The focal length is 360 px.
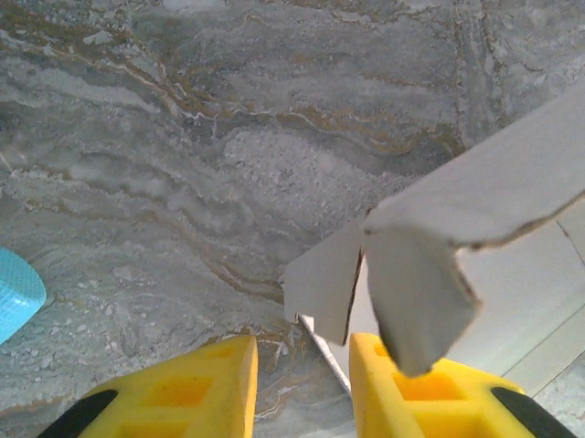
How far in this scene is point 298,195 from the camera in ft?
0.738

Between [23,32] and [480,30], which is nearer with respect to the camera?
[23,32]

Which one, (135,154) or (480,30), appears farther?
(480,30)

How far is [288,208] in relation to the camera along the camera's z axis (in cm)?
22.2

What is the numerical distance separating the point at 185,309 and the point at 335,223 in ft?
0.339

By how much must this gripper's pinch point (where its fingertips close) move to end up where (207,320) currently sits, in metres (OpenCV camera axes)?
(-0.052, 0.023, 0.110)

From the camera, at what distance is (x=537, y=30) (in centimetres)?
28.3

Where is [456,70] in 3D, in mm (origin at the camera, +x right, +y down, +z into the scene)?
(118, -110, 262)

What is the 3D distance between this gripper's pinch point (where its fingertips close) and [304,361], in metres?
0.127

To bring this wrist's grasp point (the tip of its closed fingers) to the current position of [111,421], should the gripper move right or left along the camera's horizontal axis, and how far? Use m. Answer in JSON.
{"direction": "left", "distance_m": 0.030}

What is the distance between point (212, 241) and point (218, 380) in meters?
0.148

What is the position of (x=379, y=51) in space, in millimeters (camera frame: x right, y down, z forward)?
(59, -119, 252)

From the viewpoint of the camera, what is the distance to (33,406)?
0.181 m

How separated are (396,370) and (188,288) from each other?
157 mm

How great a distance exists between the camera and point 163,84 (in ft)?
0.718

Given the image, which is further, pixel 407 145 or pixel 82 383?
pixel 407 145

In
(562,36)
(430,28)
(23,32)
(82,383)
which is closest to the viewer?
(82,383)

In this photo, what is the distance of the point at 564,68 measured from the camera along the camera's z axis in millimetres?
282

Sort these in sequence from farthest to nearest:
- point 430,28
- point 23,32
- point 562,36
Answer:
point 562,36, point 430,28, point 23,32

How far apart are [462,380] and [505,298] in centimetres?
20.0

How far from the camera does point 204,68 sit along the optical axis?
8.88 inches

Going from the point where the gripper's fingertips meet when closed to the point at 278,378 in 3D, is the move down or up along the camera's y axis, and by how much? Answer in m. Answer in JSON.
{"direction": "down", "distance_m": 0.057}

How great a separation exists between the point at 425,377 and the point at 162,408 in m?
0.049

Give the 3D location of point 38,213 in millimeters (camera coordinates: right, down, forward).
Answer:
(-142, -3, 195)

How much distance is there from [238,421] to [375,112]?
0.218 m

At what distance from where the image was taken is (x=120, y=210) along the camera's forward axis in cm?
20.3

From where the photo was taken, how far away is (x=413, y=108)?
25.0 centimetres
